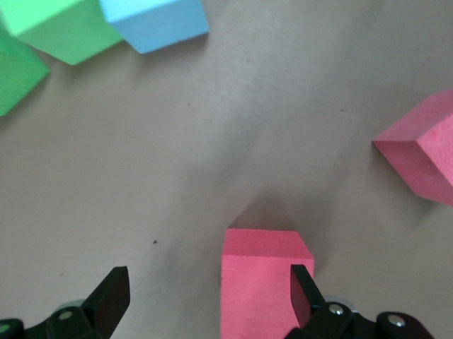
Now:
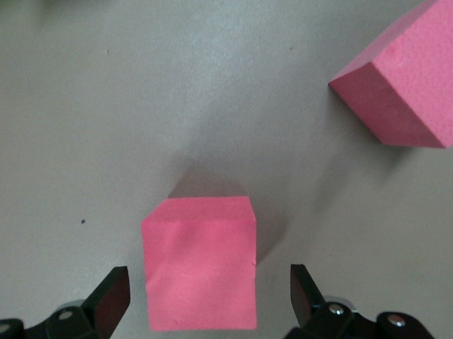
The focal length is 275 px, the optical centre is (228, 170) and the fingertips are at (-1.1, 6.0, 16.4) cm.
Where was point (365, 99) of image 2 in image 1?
[405, 162]
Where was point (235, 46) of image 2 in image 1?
[294, 105]
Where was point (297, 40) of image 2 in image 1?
[347, 104]
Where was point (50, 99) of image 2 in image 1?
[137, 139]
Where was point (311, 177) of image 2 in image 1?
[352, 218]
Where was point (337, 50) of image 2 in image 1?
[381, 114]
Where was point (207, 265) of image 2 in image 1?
[271, 292]
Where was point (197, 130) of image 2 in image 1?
[258, 174]
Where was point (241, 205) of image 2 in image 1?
[295, 241]
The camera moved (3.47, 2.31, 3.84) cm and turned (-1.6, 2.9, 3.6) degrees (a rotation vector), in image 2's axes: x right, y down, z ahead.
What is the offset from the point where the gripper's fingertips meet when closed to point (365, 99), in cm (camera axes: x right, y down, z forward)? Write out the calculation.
Match in image 1: (405, 162)
Lens distortion: small
Corrected for the turn = (405, 162) rotated by (1.6, -2.9, -3.6) degrees = (385, 144)
Disparity in y = 144 − 99 = 45 px
Pixels from centre = 144 − 170 = -26 px
Depth = (focal length × move down − pixels from centre × move ahead) ÷ disparity = (275 × 2.31 − (-26) × 3.84) ÷ 45 = (635.25 − (-99.84)) ÷ 45 = 735.09 ÷ 45 = 16.3 cm
Right of the camera = (x − centre x) × depth ÷ focal length = (365 − 228) × 16.3 ÷ 275 = 8.1 cm
Down from the camera = (y − centre y) × depth ÷ focal length = (99 − 170) × 16.3 ÷ 275 = -4.2 cm
Offset = (right, down, depth) − fingertips = (8.1, -4.2, 16.3) − (-1.1, 6.0, 16.4) = (9.2, -10.2, -0.1) cm
Would closing now pinch that exact spot? no
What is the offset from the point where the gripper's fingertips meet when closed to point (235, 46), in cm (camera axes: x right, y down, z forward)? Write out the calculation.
Match in image 1: (294, 105)
Lens distortion: small
Corrected for the turn = (294, 105) rotated by (1.6, -2.9, -3.6) degrees = (275, 94)
Disparity in y = 94 − 46 = 48 px
Pixels from centre = 94 − 170 = -76 px
Depth = (focal length × move down − pixels from centre × move ahead) ÷ disparity = (275 × 2.31 − (-76) × 3.84) ÷ 48 = (635.25 − (-291.84)) ÷ 48 = 927.09 ÷ 48 = 19.3 cm
Right of the camera = (x − centre x) × depth ÷ focal length = (235 − 228) × 19.3 ÷ 275 = 0.5 cm
Down from the camera = (y − centre y) × depth ÷ focal length = (46 − 170) × 19.3 ÷ 275 = -8.7 cm
Offset = (right, down, depth) − fingertips = (0.5, -8.7, 19.3) − (-1.1, 6.0, 16.4) = (1.6, -14.7, 2.9) cm
Would closing now pinch that exact spot? no
